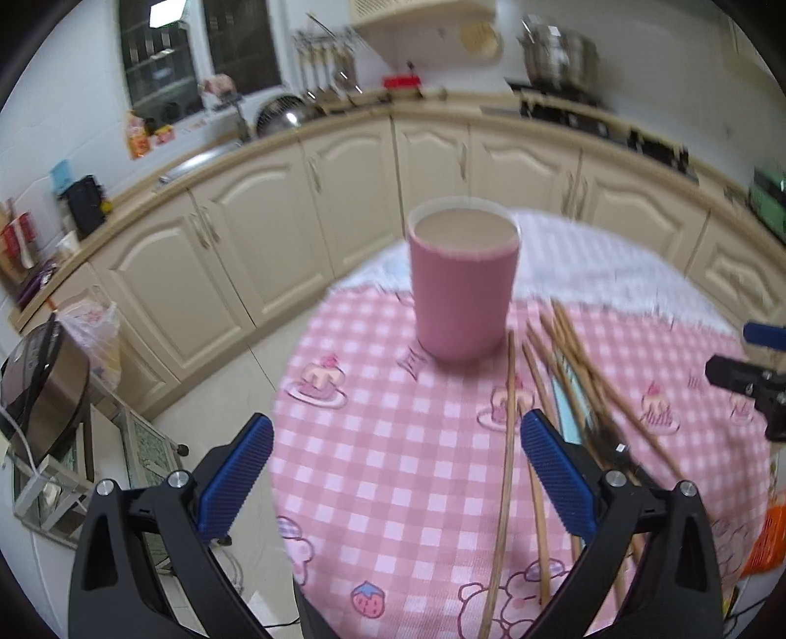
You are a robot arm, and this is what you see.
Width-wise, the pink cup comes in at 72mm.
In camera coordinates, the pink cup has a depth of 192mm.
